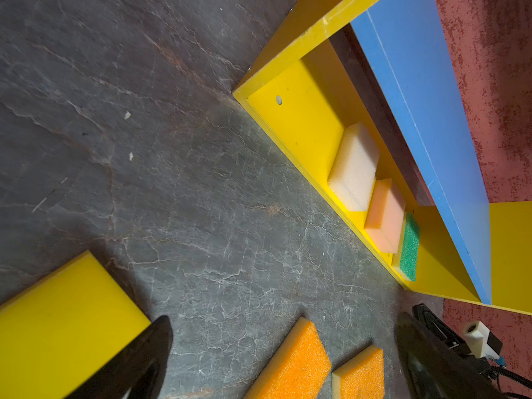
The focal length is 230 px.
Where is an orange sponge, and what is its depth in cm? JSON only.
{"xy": [293, 374], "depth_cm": 23.6}
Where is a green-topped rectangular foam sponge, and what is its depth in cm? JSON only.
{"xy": [404, 261], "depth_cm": 43.2}
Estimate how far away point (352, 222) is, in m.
0.354
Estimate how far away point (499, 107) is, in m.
0.432
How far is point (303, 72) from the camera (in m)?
0.297
